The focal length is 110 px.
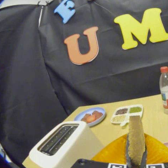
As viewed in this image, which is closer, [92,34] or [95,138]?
[95,138]

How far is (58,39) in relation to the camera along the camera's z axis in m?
1.013

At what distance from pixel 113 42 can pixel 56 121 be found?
94.4cm

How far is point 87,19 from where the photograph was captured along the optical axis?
33.73 inches

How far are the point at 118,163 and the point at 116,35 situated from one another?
882 millimetres

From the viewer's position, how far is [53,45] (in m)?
1.026

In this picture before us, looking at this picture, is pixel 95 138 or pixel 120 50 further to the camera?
pixel 120 50

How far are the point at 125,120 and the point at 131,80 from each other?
16.58 inches

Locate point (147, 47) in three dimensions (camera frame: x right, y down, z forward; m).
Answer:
(0.426, -0.310, 0.680)

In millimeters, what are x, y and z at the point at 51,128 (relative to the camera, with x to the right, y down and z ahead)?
(-366, 463, 991)

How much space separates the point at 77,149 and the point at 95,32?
894 millimetres

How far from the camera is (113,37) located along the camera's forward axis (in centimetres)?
78.8

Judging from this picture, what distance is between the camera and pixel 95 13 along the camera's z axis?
2.638 feet

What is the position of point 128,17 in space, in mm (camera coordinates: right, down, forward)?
(267, -582, 688)

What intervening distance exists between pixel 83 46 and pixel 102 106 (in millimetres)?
565

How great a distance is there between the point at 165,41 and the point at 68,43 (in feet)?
2.646

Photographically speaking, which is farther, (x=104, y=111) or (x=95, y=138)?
(x=104, y=111)

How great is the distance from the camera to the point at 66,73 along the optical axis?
1.022m

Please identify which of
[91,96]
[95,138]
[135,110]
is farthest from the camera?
[91,96]

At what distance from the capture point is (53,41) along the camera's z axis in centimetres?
102.2

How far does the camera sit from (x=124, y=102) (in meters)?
0.701

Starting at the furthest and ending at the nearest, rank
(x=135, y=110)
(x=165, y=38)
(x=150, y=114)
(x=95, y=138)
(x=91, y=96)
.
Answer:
(x=91, y=96)
(x=165, y=38)
(x=135, y=110)
(x=150, y=114)
(x=95, y=138)

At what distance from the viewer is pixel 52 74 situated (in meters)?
1.078
